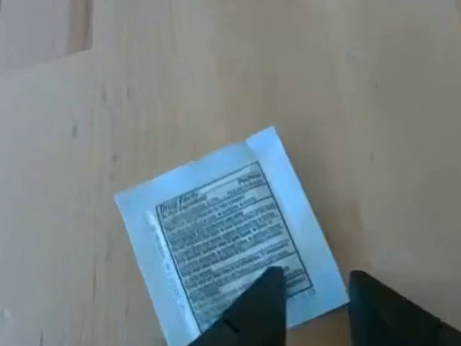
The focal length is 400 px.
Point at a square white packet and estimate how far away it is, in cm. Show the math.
Location: (220, 234)
Opposite edges: (146, 284), (313, 213)
Size in pixels = sqrt((313 - 146)**2 + (284 - 213)**2) = 181 px
Actual size ~ 4.5 cm
Depth = focal length * actual size / size in pixels = 400 * 4.5 / 181 = 9.9 cm
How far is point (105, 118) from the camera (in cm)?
12.3
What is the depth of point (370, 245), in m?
0.099
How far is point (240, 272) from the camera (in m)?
0.098
